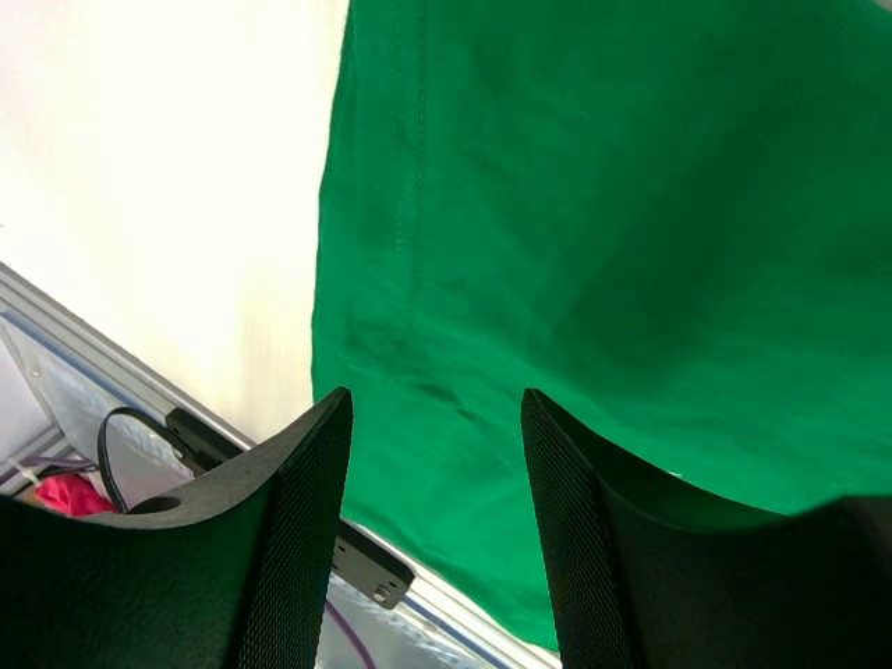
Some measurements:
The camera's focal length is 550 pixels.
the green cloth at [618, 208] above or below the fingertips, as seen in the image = above
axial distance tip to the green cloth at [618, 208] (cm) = 2.2
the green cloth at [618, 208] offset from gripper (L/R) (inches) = right 1.7
